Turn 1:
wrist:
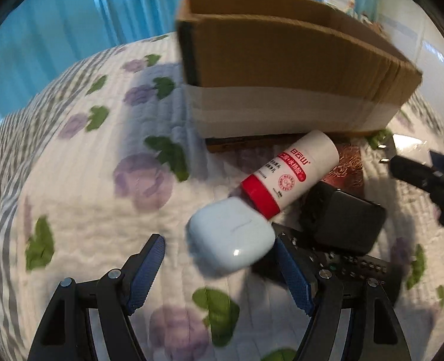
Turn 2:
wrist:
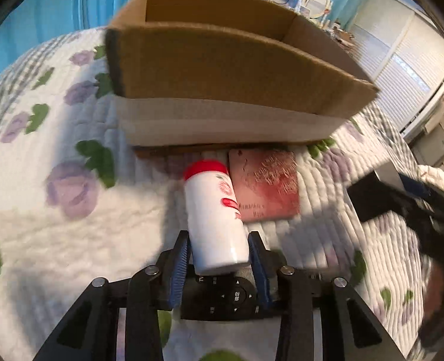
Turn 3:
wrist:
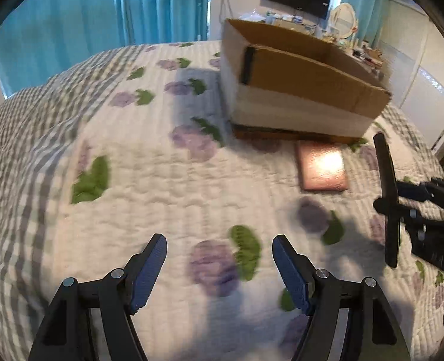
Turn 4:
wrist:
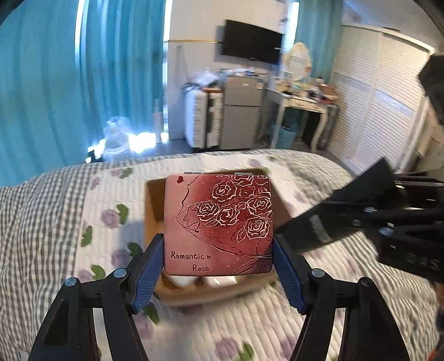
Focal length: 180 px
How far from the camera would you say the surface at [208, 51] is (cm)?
About 156.7 cm.
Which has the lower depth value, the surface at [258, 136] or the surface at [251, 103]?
The surface at [251, 103].
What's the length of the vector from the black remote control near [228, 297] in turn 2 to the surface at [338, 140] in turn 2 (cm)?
About 22.5 cm.
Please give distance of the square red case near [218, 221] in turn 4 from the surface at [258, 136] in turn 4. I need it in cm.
About 224.3 cm.
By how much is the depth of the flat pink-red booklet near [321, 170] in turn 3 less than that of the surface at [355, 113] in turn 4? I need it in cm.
157.3 cm.
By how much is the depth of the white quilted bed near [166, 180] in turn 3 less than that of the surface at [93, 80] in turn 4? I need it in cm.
121.9 cm.
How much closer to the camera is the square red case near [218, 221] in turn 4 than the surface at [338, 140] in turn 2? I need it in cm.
10.0 cm.
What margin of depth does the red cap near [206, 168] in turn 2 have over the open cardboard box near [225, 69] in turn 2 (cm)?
About 4.5 cm.
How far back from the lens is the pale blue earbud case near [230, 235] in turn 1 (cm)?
About 10.5 cm.
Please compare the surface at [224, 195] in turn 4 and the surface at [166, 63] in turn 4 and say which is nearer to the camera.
The surface at [224, 195] in turn 4.
